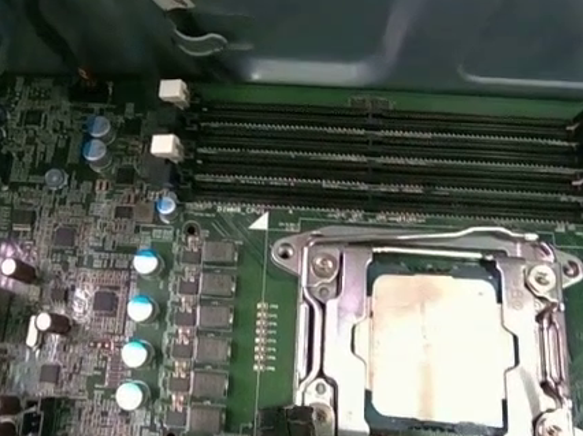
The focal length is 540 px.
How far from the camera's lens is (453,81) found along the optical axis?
0.650ft

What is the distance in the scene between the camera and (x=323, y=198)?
187mm

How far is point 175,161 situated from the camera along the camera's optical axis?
179mm

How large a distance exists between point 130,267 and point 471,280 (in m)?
0.111

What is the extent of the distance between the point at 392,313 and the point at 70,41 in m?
0.138

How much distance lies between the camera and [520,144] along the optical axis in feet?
0.639

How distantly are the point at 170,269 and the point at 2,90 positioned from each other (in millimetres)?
96

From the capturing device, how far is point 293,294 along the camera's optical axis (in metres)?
0.179

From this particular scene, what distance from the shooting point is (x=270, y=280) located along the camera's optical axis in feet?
0.591

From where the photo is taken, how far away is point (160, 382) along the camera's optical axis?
0.169 m

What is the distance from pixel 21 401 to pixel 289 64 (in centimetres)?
14.4

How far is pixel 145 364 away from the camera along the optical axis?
0.167 metres

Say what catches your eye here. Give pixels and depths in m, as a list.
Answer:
- cpu [433,354]: 0.169 m
- motherboard [229,294]: 0.173 m

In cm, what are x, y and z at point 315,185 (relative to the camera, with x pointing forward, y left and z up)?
(18.9, -0.8, 1.1)

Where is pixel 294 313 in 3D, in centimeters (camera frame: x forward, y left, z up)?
(17.7, -0.1, -3.1)

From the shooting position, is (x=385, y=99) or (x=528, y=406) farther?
(x=385, y=99)

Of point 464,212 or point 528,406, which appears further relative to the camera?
point 464,212
